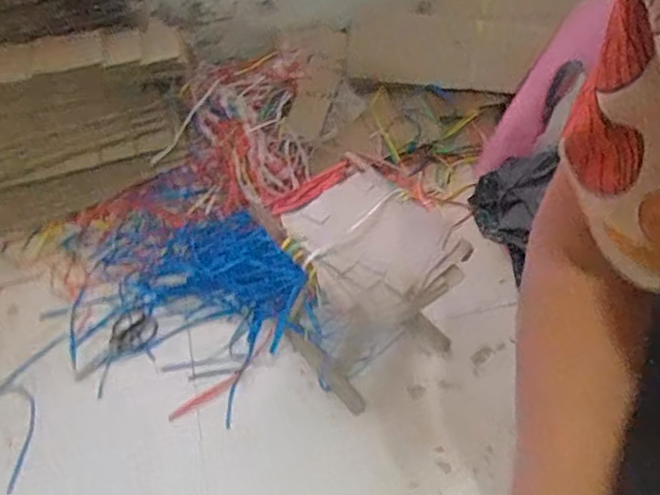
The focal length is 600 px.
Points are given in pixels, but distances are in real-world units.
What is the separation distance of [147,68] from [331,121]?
1.530 ft

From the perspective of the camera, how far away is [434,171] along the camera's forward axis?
4.911ft

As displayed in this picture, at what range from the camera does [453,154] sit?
1522mm

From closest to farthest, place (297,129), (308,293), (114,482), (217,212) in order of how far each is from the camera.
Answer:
(114,482), (308,293), (217,212), (297,129)

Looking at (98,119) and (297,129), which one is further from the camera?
(297,129)

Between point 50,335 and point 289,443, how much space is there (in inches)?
22.08

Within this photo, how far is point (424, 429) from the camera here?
1.099m

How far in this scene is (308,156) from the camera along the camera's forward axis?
147.6cm

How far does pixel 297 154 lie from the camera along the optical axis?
4.810 ft

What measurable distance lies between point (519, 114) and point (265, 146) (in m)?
0.634

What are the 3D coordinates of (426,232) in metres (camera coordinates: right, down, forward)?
(0.158, -0.025, 0.991)

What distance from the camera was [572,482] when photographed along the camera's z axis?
374 millimetres

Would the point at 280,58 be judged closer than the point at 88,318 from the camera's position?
No

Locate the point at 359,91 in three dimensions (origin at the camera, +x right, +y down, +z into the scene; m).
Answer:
(0.077, -0.407, 1.572)

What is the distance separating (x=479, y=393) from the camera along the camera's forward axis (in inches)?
44.88

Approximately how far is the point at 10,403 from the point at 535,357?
1.059 m

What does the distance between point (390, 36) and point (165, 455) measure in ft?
3.815

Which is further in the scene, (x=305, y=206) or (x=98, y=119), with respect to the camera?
(x=98, y=119)

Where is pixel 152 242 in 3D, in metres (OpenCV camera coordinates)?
(-0.392, -0.011, 1.333)

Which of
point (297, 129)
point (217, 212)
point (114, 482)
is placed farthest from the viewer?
point (297, 129)

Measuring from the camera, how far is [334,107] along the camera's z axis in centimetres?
155.0

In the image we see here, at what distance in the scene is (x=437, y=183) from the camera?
4.858ft

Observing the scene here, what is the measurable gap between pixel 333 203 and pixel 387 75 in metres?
0.691
